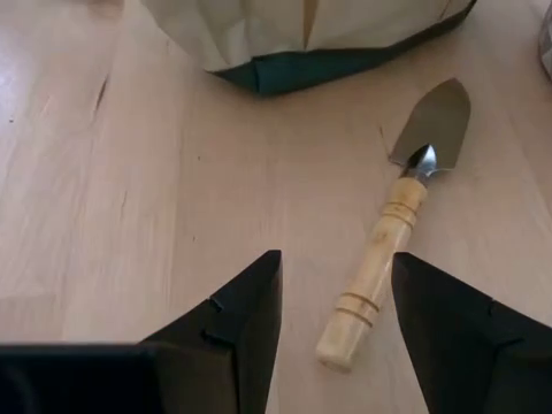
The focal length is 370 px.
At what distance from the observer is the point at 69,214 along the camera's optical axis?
0.648 feet

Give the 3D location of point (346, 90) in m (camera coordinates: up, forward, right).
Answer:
(0.070, 0.220, 0.042)

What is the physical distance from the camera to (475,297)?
73 mm

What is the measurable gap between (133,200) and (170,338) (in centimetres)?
14.9

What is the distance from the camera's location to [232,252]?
0.592 feet

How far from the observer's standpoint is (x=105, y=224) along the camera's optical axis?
19.3cm

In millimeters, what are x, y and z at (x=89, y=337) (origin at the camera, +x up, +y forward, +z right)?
(-57, 169, -81)

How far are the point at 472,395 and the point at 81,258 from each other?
0.177 m

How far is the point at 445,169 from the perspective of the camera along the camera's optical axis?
7.40 inches

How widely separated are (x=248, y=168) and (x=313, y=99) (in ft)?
0.193

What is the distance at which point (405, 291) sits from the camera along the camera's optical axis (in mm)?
92

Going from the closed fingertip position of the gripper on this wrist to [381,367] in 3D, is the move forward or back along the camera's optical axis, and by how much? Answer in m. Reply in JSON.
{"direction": "forward", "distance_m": 0.044}

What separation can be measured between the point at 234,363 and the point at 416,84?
206mm

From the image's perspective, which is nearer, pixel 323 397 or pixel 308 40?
pixel 323 397

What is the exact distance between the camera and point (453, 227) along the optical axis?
17.5 centimetres

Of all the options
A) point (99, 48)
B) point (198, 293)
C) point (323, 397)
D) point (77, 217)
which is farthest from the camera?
point (99, 48)

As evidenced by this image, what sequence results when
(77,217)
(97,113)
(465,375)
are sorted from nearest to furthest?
(465,375) < (77,217) < (97,113)

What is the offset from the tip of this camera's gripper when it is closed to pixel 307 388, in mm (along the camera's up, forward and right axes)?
(-56, 43, -7)

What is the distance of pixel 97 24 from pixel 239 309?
0.266 meters

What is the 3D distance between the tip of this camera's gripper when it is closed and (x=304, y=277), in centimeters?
6.6

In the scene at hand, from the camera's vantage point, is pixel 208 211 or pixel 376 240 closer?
pixel 376 240

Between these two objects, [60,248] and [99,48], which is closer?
[60,248]

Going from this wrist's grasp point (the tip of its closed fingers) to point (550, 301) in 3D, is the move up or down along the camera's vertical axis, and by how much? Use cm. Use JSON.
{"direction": "down", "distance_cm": 2.5}

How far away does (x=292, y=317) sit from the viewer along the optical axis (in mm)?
164

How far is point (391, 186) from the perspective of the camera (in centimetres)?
18.9

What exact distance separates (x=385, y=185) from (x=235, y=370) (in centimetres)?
14.8

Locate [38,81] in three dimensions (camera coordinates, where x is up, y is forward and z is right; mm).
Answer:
(79, 243, -147)
